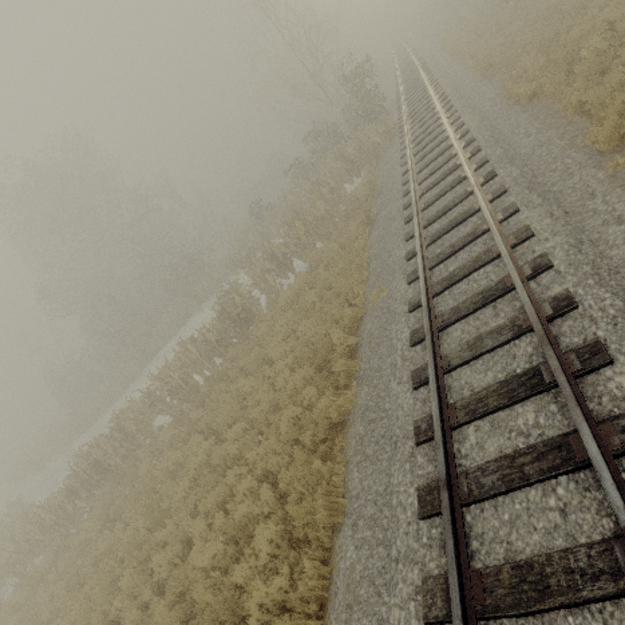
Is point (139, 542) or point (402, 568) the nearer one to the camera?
point (402, 568)

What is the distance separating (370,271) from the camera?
12165mm

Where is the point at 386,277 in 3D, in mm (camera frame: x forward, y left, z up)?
(10675, -1805, 871)

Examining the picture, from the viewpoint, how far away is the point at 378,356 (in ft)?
27.7

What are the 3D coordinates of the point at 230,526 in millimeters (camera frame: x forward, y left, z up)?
(7984, 1536, -3988)

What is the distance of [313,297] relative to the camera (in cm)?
1415

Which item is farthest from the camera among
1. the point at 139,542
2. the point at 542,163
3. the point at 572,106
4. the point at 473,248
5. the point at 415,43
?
the point at 415,43

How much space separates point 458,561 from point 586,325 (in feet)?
10.0

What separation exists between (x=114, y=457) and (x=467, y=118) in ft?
58.9

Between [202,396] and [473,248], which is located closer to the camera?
[473,248]

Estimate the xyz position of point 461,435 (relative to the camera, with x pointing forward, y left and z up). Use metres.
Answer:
(5.44, -1.84, -1.53)

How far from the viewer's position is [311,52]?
88.8ft

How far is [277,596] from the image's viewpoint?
6146 millimetres

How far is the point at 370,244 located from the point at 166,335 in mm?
27684

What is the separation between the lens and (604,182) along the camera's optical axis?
6999mm

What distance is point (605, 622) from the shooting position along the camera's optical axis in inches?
129

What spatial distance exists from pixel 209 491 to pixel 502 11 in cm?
2587

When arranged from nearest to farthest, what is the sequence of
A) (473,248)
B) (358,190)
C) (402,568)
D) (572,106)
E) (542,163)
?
(402,568) → (473,248) → (542,163) → (572,106) → (358,190)

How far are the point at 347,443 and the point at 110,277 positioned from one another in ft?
112

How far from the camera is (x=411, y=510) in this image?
5.21 m

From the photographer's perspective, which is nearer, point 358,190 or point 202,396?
point 202,396

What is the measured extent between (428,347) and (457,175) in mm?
6493

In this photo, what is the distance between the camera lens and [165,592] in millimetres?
9332
